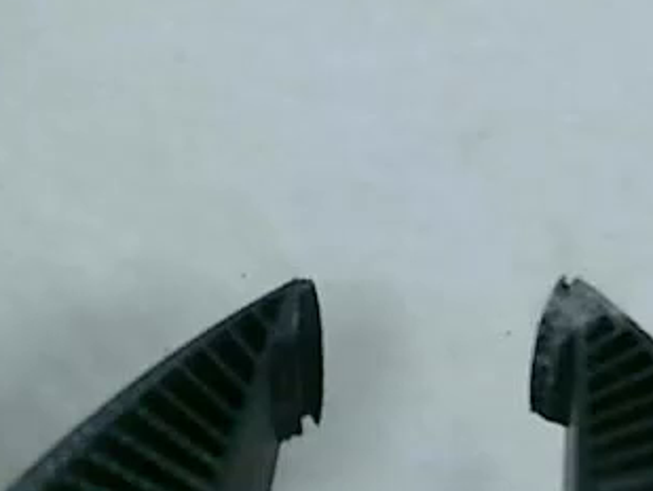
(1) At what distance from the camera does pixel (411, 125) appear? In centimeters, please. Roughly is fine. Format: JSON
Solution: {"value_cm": 18}
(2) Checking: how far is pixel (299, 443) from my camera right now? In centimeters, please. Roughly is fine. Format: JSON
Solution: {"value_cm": 17}
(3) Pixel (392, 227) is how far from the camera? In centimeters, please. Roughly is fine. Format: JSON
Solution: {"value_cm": 18}
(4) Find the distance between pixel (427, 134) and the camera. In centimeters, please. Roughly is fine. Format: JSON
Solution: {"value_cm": 18}
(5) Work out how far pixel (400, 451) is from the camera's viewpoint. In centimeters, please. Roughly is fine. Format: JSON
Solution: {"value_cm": 17}
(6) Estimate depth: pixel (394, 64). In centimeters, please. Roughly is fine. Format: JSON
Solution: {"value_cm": 18}
